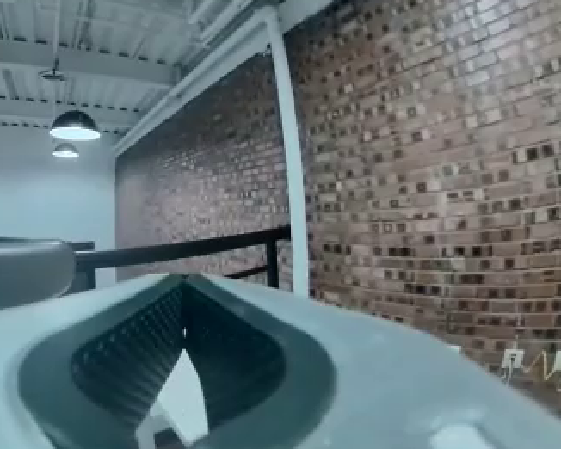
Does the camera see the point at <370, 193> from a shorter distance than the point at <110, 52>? Yep.
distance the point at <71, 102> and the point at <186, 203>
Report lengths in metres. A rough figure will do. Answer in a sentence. distance from the point at <71, 102> to the point at <186, 203> is roughly 2.9 m
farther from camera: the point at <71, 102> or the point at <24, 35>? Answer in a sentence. Checking the point at <71, 102> against the point at <24, 35>, the farther from the camera turns out to be the point at <71, 102>.
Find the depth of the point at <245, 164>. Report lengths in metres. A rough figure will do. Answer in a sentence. The estimated depth of the point at <245, 164> from the camera is 2.1 m.
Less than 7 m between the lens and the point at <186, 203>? Yep.
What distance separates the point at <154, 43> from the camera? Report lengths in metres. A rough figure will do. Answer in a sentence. The distance from the camera to the point at <154, 43> is 2.1 m.
